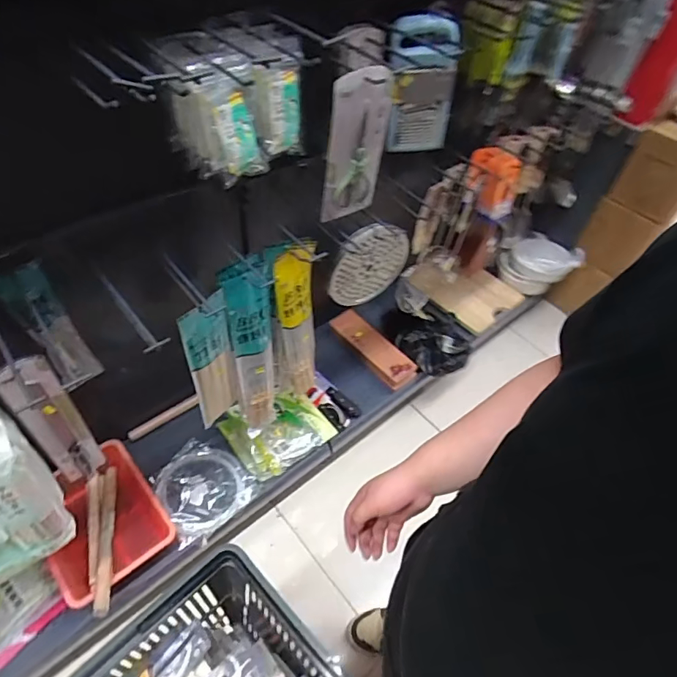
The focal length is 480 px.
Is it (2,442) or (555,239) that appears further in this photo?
(555,239)

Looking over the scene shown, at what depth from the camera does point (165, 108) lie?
2.400 ft

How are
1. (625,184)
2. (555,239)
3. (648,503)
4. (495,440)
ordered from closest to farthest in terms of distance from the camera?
1. (648,503)
2. (495,440)
3. (625,184)
4. (555,239)

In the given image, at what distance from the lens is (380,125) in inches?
34.65

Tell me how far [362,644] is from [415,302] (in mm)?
987

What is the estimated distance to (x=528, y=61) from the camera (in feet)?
3.84

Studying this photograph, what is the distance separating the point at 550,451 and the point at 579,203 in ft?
5.32

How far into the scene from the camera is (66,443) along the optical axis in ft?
2.93

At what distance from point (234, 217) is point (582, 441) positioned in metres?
0.87

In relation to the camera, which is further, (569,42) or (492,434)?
(569,42)

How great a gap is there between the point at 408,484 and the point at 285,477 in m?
0.86

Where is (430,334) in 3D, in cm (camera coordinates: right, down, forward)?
(33.3, -1.3, 171.3)

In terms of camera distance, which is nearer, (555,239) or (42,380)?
(42,380)

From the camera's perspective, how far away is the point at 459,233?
53.49 inches

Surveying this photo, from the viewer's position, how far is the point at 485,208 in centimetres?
135.0

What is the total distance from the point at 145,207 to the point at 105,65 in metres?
0.49

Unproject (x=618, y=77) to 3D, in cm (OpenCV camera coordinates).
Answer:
(85.2, -79.6, 144.7)

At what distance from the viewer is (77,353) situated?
3.438ft

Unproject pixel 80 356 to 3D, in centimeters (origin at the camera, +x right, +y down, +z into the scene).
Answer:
(-57.7, 3.9, 106.3)

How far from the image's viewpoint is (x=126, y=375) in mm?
1445

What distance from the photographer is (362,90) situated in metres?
0.77

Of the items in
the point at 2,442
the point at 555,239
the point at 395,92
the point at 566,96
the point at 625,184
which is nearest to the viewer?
the point at 2,442

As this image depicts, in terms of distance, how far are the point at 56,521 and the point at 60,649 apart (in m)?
0.52
